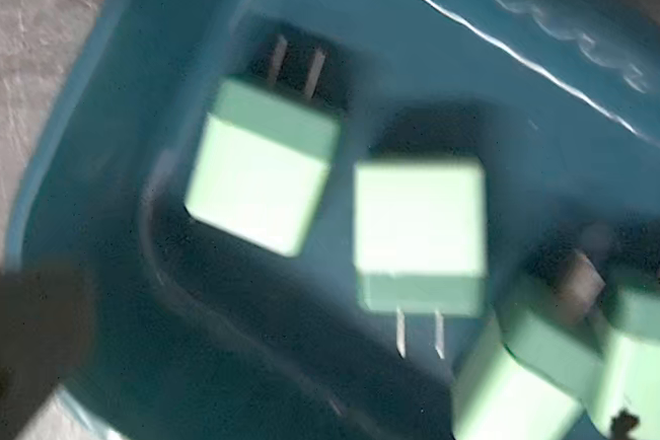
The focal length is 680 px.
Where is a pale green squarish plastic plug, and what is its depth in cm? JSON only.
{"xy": [266, 152], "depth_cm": 21.9}
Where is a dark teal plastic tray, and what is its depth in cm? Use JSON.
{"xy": [245, 376], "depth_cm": 24.5}
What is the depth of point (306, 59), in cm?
24.2
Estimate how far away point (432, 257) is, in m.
0.217
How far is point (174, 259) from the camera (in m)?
0.253
